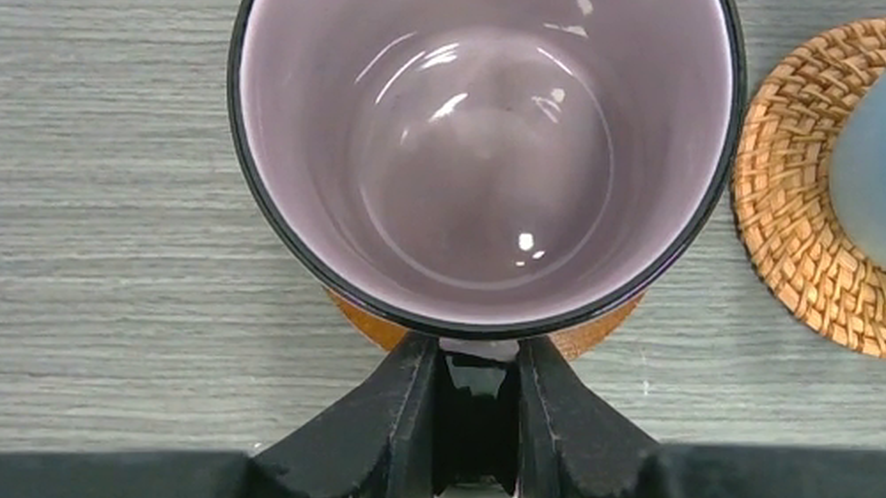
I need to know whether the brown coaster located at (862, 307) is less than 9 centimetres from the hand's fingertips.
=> no
